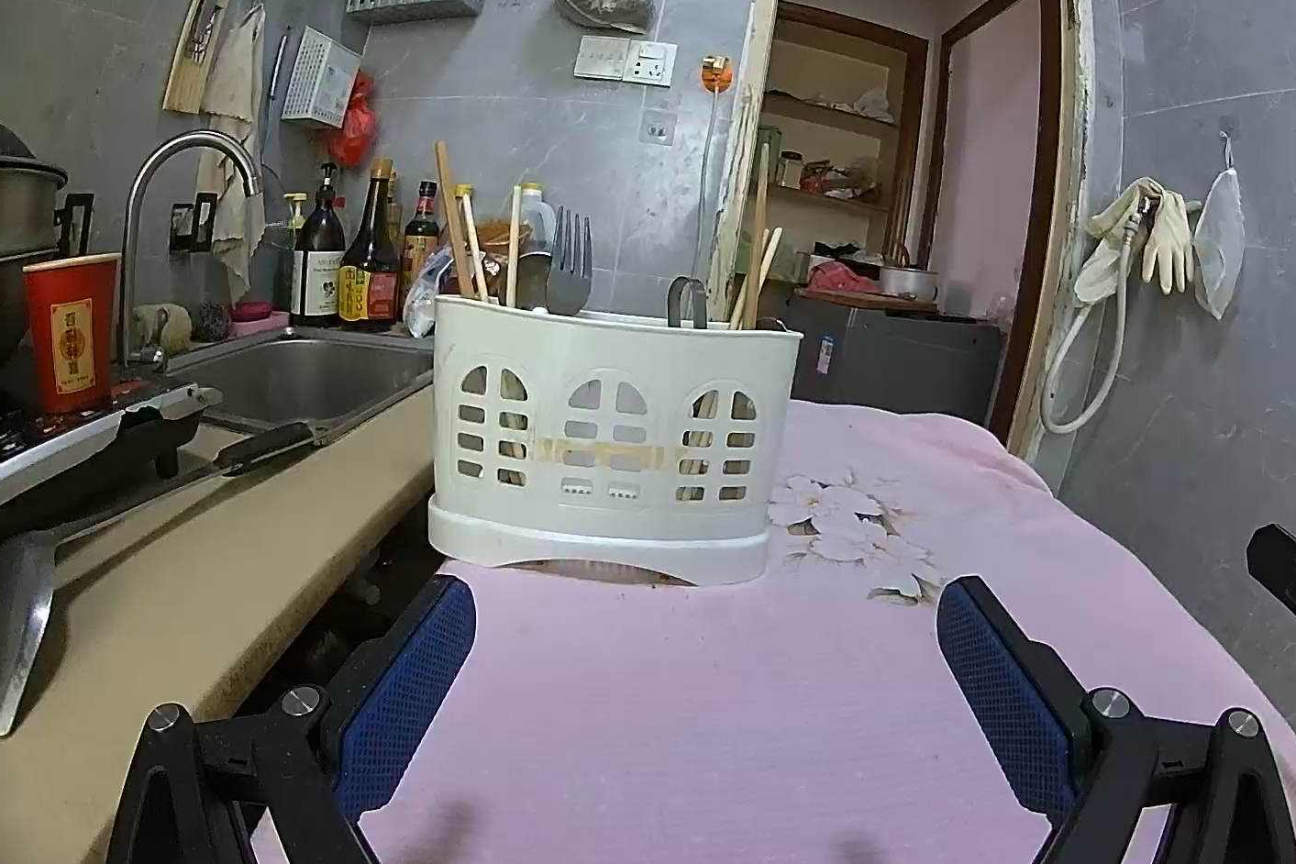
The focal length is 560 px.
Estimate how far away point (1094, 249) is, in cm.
94.2
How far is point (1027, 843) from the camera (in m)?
0.123
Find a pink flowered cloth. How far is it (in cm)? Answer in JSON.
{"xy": [699, 719], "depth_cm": 18.3}
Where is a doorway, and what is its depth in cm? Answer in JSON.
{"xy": [909, 169], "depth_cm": 203.9}
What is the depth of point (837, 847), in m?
0.130
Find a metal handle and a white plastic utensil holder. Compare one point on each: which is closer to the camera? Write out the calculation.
Metal handle: pixel (686, 303), depth ≈ 30.9 cm
White plastic utensil holder: pixel (605, 444), depth ≈ 25.4 cm
Comparison: 25.4 < 30.9
Answer: white plastic utensil holder
